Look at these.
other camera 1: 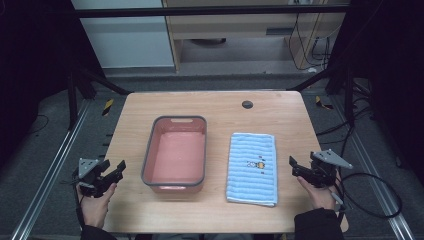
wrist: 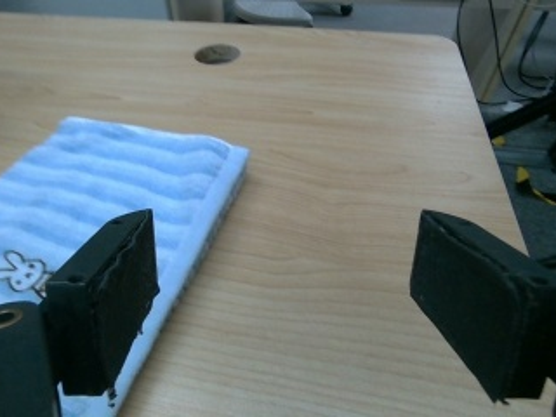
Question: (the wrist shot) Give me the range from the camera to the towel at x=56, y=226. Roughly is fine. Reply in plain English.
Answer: Its depth is about 208mm.

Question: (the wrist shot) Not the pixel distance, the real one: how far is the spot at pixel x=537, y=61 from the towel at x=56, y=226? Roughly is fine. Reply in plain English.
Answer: 1707mm or so.

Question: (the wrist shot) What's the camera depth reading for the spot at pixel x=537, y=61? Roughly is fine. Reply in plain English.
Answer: About 1427mm.

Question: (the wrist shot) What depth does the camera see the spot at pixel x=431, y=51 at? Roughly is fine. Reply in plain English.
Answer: The depth is 401mm.

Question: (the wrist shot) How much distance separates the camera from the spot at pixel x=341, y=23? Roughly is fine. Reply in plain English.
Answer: Roughly 1889mm.

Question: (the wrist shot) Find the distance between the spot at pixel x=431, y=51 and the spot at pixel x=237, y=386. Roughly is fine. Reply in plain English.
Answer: roughly 381mm

